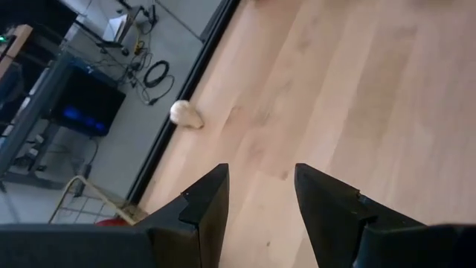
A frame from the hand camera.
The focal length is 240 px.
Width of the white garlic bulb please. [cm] 5.3 centimeters
